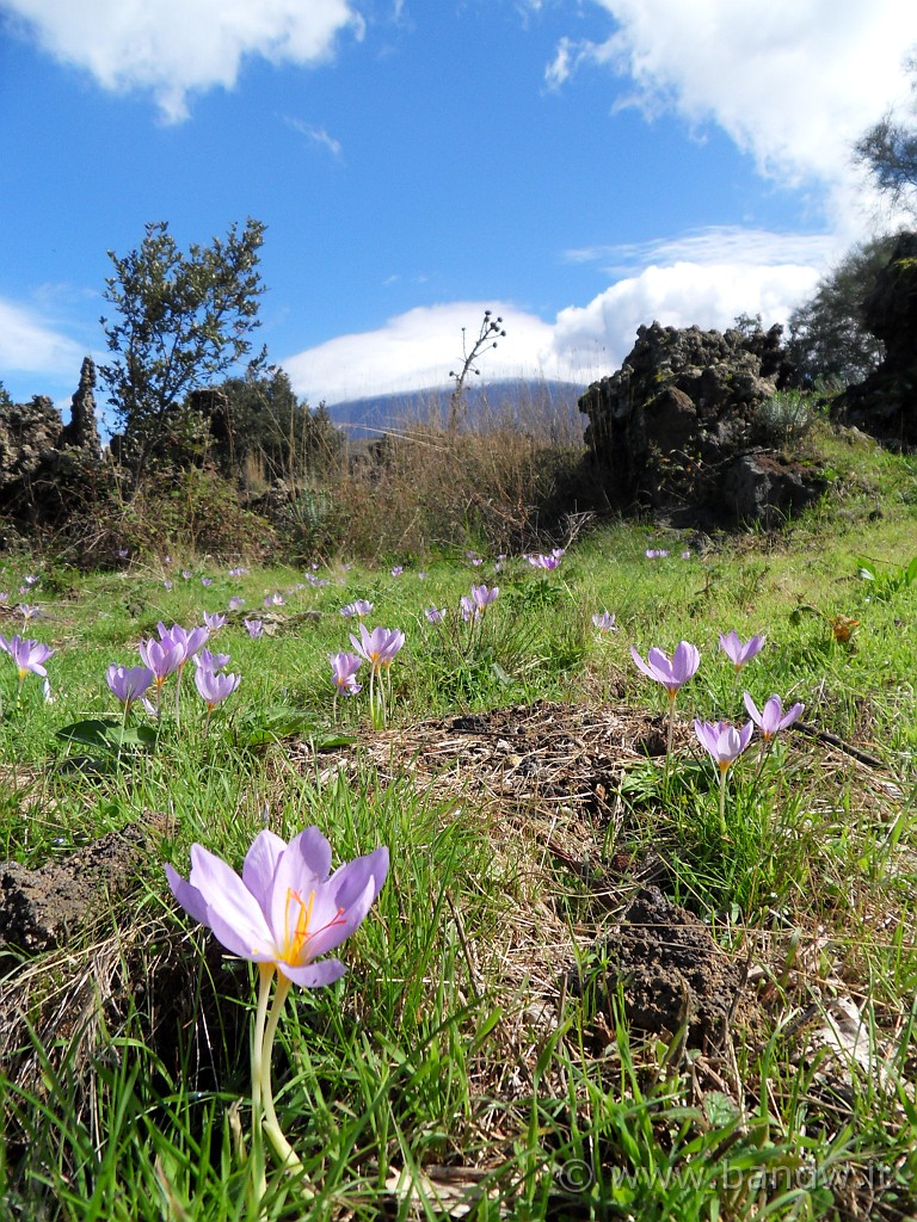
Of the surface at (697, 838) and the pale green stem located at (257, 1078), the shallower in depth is the pale green stem located at (257, 1078).
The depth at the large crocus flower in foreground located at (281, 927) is 31.8 centimeters.
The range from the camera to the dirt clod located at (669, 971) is 43.6 centimeters.
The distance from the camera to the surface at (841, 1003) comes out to 45.2 centimeters.
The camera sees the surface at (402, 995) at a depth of 41.7 centimeters.
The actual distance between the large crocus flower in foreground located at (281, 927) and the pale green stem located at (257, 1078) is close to 4.7 centimeters.
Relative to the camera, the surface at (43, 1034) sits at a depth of 40.6 centimeters.
